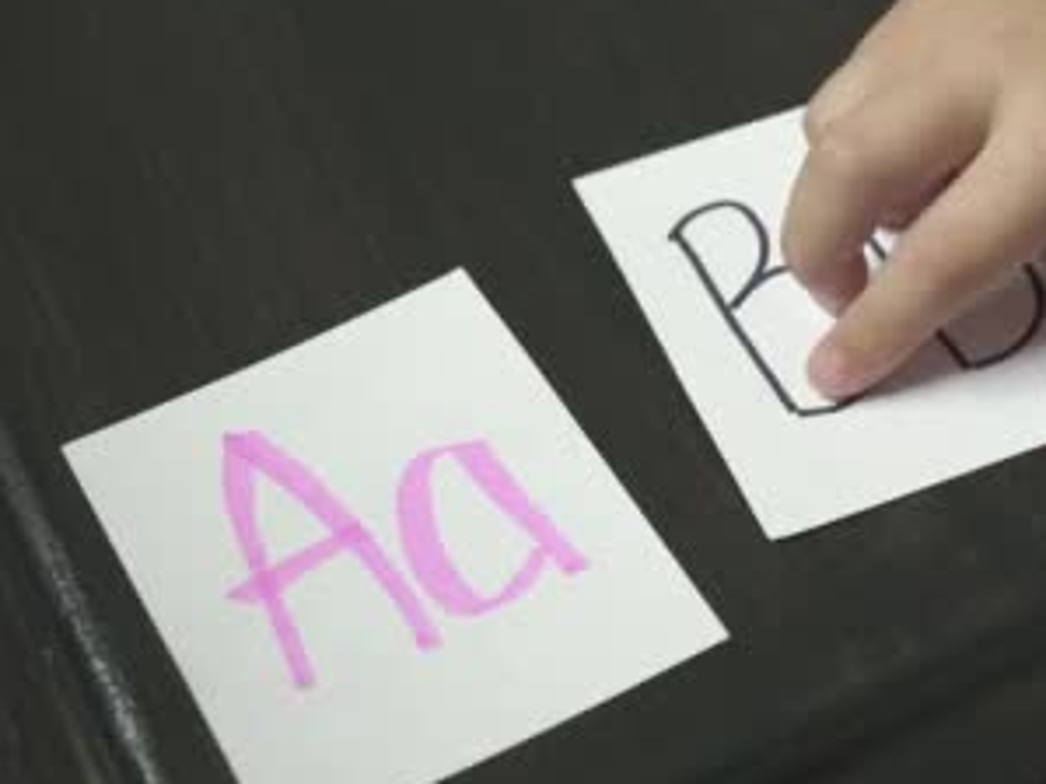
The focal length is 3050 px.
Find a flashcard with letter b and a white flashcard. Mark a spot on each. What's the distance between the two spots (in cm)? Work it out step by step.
Flashcard with letter b: at (774, 330), depth ~ 49.7 cm
White flashcard: at (386, 561), depth ~ 46.8 cm
Difference in the image plane ~ 6.8 cm
Depth difference = 49.7 - 46.8 = 2.9 cm
Distance = sqrt(difference in the image plane**2 + depth difference**2) = sqrt(6.8**2 + 2.9**2) = 7.4 cm
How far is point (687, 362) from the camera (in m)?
0.49
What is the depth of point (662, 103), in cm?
52.1
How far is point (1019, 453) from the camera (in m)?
0.48
